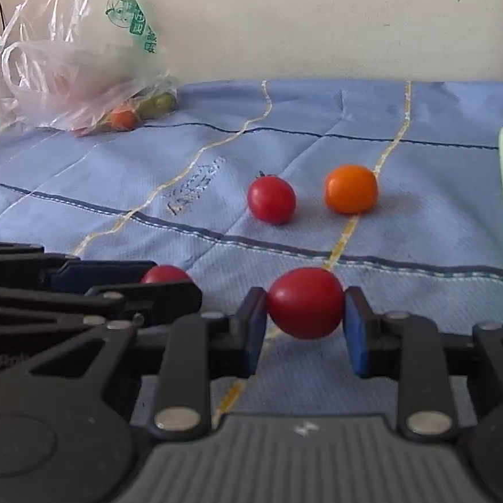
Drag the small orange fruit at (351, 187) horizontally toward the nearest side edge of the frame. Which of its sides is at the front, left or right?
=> right
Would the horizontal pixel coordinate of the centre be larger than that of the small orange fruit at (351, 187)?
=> no
